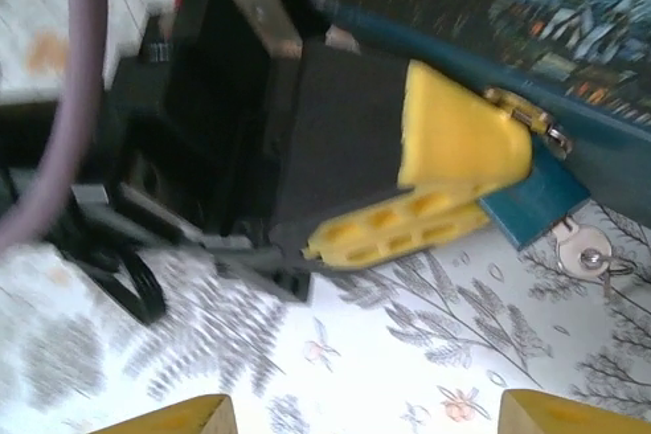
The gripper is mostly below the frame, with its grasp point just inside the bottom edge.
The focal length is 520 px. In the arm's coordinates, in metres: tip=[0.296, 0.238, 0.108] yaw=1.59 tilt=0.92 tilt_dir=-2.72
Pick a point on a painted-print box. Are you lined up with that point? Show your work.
Painted-print box: at (623, 23)
Spot straight below the gripper: (497, 418)
Gap right in the image ≈ 0.057 m
Gap up in the image ≈ 0.080 m
Image right, in the arm's axes = (cos(yaw), sin(yaw)) = (cos(1.59), sin(1.59)) = (-0.019, 1.000)
Image up, in the arm's axes = (-sin(yaw), cos(yaw)) = (-1.000, -0.019)
Move = gap right × image right + gap up × image up = 0.057 × (-0.019, 1.000) + 0.080 × (-1.000, -0.019) = (-0.081, 0.055) m
New position = tip + move = (0.296, 0.238) + (-0.081, 0.055) = (0.215, 0.293) m
Distance to move = √((-0.081)² + 0.055²) = 0.098 m
Lined up (within 0.02 m)? 0.098 ≥ 0.02, so no
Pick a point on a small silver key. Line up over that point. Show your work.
Small silver key: at (585, 256)
Spot straight below the gripper: (497, 418)
Gap right in the image ≈ 0.036 m
Gap up in the image ≈ 0.050 m
Image right, in the arm's axes = (cos(yaw), sin(yaw)) = (cos(1.59), sin(1.59)) = (-0.019, 1.000)
Image up, in the arm's axes = (-sin(yaw), cos(yaw)) = (-1.000, -0.019)
Move = gap right × image right + gap up × image up = 0.036 × (-0.019, 1.000) + 0.050 × (-1.000, -0.019) = (-0.051, 0.035) m
New position = tip + move = (0.296, 0.238) + (-0.051, 0.035) = (0.245, 0.273) m
Distance to move = √((-0.051)² + 0.035²) = 0.062 m
Lined up already (within 0.02 m)? 0.062 ≥ 0.02, so no
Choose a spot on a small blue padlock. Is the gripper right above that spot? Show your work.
Small blue padlock: at (540, 205)
Spot straight below the gripper: (497, 418)
Gap right in the image ≈ 0.030 m
Gap up in the image ≈ 0.051 m
Image right, in the arm's axes = (cos(yaw), sin(yaw)) = (cos(1.59), sin(1.59)) = (-0.019, 1.000)
Image up, in the arm's axes = (-sin(yaw), cos(yaw)) = (-1.000, -0.019)
Move = gap right × image right + gap up × image up = 0.030 × (-0.019, 1.000) + 0.051 × (-1.000, -0.019) = (-0.052, 0.029) m
New position = tip + move = (0.296, 0.238) + (-0.052, 0.029) = (0.244, 0.267) m
Distance to move = √((-0.052)² + 0.029²) = 0.060 m
Lined up (within 0.02 m)? 0.060 ≥ 0.02, so no
